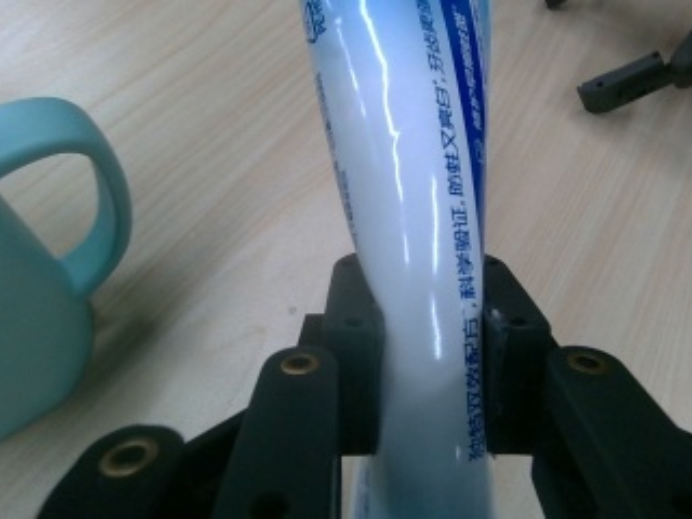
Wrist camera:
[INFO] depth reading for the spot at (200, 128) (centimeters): 23.0
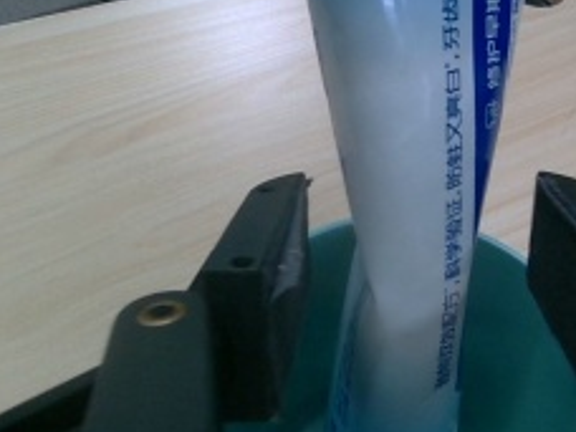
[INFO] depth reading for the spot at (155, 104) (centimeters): 29.6
